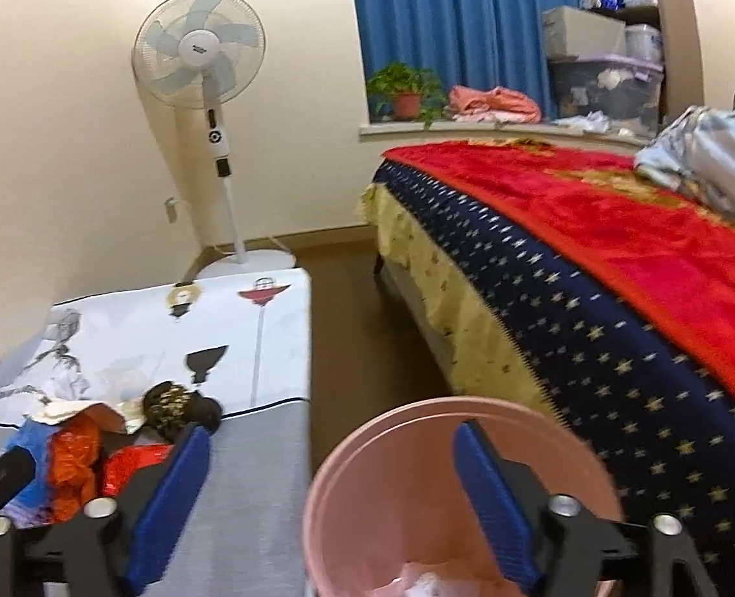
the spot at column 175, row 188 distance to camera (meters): 1.36
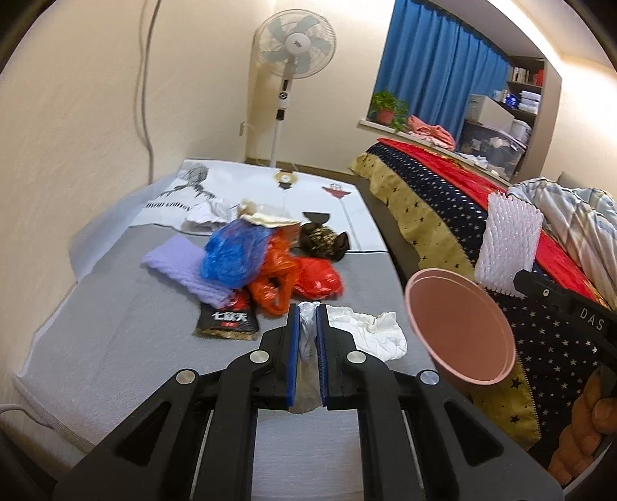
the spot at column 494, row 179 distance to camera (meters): 1.71
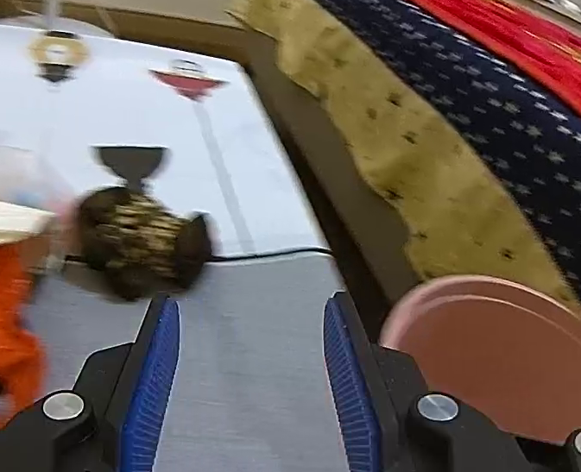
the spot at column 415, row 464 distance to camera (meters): 0.07
